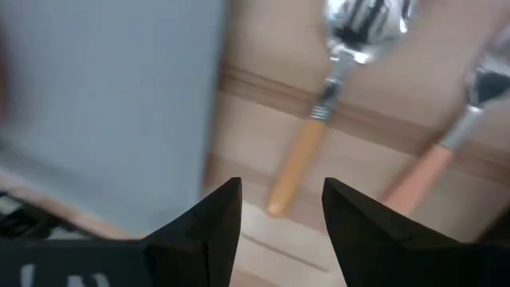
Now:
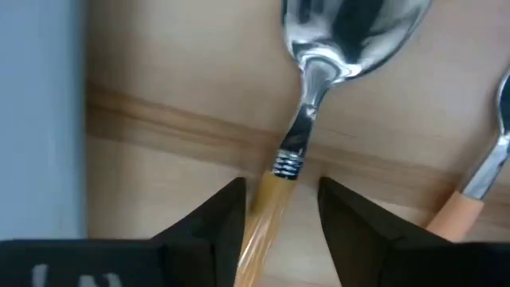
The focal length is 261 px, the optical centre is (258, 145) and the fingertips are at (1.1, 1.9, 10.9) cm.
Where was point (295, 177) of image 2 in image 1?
[326, 121]
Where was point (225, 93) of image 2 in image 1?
[288, 68]
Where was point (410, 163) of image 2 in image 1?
[405, 120]
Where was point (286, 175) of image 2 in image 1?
[321, 120]
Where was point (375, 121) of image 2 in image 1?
[383, 91]
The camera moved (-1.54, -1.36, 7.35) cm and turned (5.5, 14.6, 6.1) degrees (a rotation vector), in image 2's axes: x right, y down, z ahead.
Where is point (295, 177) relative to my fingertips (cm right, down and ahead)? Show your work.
Same point in image 1: (326, 121)
Lens distortion: small
Without the rotation = (326, 121) rotated by (-5.5, -14.6, -6.1) degrees = (256, 143)
Shift in x = 256 - 295 = -39 px
Pixels from centre = 256 - 258 = -2 px
Depth = (focal length * move right - pixels from centre * move ahead) / shift = (261 * (-1.54) - (-2) * 7.35) / (-39) = (-401.94 - (-14.7)) / (-39) = -387.24 / (-39) = 9.9 cm
Right of the camera = (x - centre x) * depth / focal length = (295 - 258) * 9.9 / 261 = 1.4 cm
Down from the camera = (y - centre y) * depth / focal length = (177 - 145) * 9.9 / 261 = 1.2 cm
Offset = (right, down, depth) - fingertips = (1.4, 1.2, 9.9) - (1.1, 1.9, 10.9) = (0.3, -0.7, -1.0) cm
Between the fingers? yes
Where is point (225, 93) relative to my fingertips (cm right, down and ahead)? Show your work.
Same point in image 1: (288, 68)
Lens distortion: small, but the parallax is too slight for a reliable depth
Depth by eye: about 9.7 cm
Right of the camera = (x - centre x) * depth / focal length = (225 - 258) * 9.7 / 261 = -1.2 cm
Down from the camera = (y - centre y) * depth / focal length = (93 - 145) * 9.7 / 261 = -1.9 cm
Offset = (right, down, depth) - fingertips = (-1.2, -1.9, 9.7) - (1.1, 1.9, 10.9) = (-2.3, -3.8, -1.2) cm
Between the fingers? no
